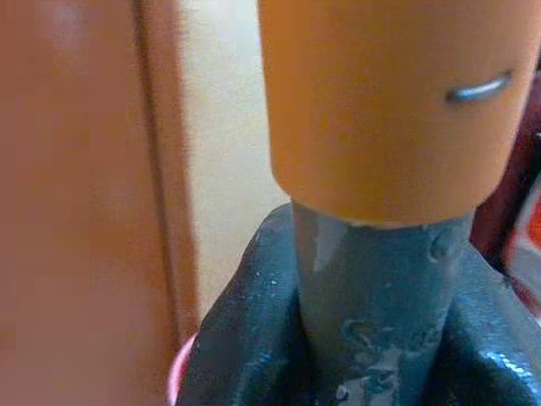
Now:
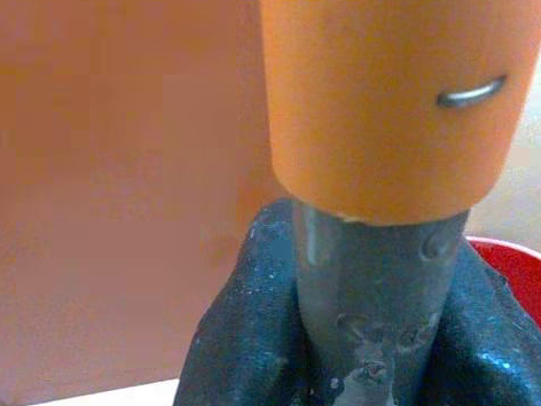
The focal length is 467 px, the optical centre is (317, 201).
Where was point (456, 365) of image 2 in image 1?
on the gripper
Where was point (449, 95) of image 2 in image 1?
on the gripper
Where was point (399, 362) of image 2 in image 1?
on the gripper
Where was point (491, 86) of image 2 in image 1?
on the gripper
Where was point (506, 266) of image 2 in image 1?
hidden
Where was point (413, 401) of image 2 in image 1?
on the gripper
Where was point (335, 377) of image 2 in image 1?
on the gripper
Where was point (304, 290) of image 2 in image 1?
on the gripper
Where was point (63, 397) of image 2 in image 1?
out of view
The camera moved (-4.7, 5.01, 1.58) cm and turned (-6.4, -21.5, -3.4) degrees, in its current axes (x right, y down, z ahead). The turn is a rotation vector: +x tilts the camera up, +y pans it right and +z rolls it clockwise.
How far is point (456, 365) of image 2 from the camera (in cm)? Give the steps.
Same point in image 1: it moves with the camera, so can't triangulate
Estimated depth ≈ 6.1 cm
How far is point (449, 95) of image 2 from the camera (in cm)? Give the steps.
Same point in image 1: it moves with the camera, so can't triangulate
Estimated depth ≈ 4.6 cm
